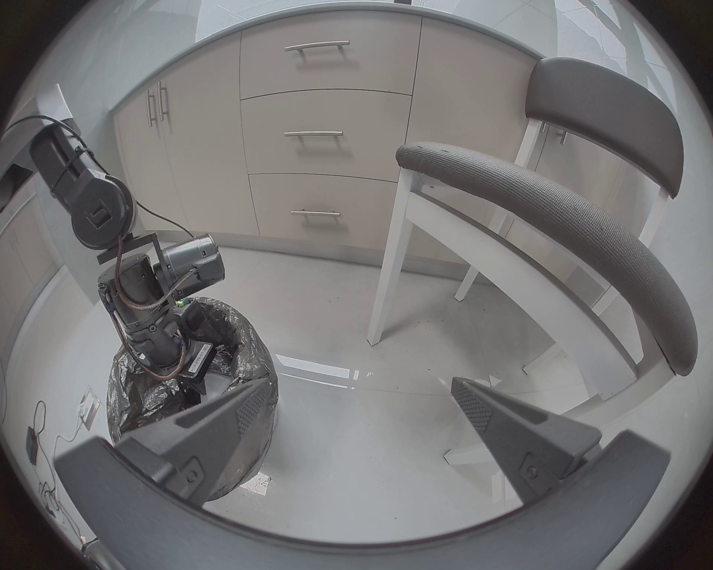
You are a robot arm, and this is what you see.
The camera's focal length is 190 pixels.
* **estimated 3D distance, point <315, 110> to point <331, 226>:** 34 centimeters
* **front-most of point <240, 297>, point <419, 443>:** point <419, 443>
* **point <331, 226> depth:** 59 centimeters
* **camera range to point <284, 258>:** 74 centimeters
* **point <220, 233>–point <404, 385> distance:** 91 centimeters
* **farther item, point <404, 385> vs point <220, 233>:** point <220, 233>
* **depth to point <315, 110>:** 36 centimeters
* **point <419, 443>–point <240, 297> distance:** 64 centimeters
